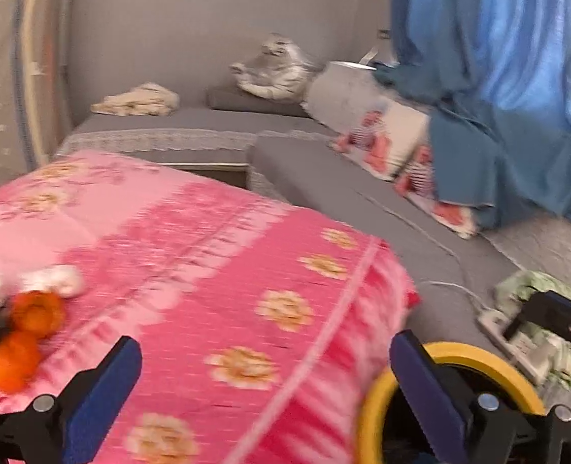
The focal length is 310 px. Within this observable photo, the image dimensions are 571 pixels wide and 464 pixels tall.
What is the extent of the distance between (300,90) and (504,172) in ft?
5.560

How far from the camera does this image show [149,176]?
0.528 metres

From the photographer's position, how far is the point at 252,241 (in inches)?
15.34

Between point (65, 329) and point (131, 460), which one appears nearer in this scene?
point (131, 460)

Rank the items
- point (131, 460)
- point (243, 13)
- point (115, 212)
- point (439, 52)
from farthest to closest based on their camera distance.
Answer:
point (243, 13), point (439, 52), point (115, 212), point (131, 460)

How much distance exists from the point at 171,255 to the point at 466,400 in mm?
341

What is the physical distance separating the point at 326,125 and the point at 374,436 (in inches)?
78.24

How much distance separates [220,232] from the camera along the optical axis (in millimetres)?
403

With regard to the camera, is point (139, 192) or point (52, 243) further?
point (139, 192)

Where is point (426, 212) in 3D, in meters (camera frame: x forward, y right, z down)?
(0.992, 0.483, -0.069)

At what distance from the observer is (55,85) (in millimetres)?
1342

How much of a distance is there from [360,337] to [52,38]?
209.8 cm

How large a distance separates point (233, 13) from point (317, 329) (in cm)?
236.2

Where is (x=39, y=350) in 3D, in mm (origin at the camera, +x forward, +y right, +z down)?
(194, -213, 100)

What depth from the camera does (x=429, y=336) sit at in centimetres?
52.5

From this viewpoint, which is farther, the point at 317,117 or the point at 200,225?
the point at 317,117

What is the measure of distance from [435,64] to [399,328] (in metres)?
1.292

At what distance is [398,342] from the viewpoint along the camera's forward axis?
4.11 inches

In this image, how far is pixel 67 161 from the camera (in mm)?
574

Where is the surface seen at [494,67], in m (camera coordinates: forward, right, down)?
(0.971, 0.897, -0.708)

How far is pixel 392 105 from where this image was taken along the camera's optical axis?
131.3 cm

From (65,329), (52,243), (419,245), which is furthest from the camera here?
(419,245)

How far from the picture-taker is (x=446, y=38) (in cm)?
110.7
